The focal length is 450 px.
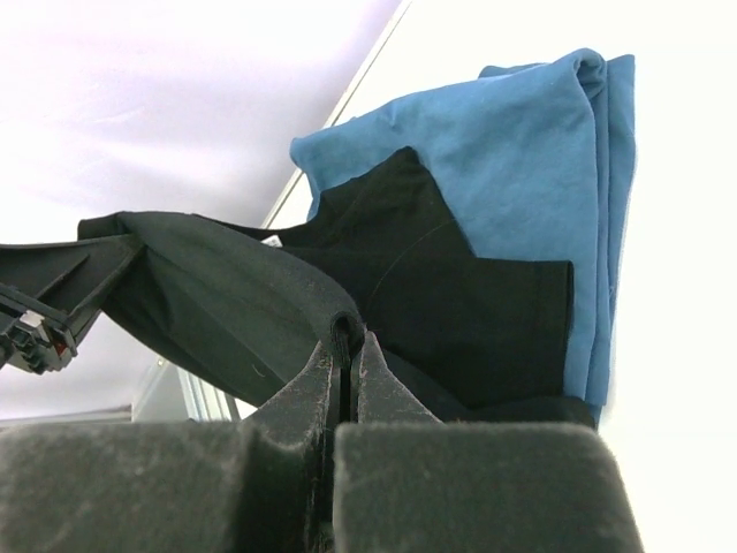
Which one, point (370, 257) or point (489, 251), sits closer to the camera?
point (489, 251)

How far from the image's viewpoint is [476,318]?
0.269 m

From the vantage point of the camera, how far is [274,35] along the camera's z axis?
16.39 inches

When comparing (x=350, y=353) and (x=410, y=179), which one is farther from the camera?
(x=410, y=179)

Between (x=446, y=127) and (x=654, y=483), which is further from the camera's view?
(x=446, y=127)

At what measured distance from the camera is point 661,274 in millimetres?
227

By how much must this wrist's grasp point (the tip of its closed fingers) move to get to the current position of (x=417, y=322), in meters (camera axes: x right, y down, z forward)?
(0.035, 0.008, 0.140)

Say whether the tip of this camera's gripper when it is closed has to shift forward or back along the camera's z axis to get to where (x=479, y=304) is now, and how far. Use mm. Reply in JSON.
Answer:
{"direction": "forward", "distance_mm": 122}

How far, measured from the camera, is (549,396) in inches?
9.52

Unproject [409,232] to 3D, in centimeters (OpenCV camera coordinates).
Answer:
(2.6, -3.3, 31.8)

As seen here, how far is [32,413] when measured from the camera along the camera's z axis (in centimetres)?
66.2

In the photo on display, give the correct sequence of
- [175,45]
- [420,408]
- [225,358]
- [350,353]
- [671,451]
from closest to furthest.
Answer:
[420,408] < [350,353] < [671,451] < [225,358] < [175,45]

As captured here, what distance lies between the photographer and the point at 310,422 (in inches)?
2.96

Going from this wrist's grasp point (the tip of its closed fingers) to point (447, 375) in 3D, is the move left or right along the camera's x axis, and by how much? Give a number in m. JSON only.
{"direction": "right", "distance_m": 0.051}

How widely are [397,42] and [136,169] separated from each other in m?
0.287

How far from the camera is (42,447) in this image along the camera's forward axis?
33 mm

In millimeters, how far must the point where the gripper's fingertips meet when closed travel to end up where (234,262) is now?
100

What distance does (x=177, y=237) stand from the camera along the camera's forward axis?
26.8 cm

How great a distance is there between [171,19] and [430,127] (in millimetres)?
243

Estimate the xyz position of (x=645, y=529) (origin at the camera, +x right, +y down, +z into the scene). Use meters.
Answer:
(0.135, 0.123, 0.220)

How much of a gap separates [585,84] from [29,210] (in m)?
0.495

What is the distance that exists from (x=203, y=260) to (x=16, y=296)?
11.1cm

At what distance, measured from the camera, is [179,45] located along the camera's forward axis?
389 mm

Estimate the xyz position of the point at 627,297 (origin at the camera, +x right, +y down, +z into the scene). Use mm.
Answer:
(135, 10, 237)

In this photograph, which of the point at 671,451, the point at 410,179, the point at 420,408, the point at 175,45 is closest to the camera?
the point at 420,408
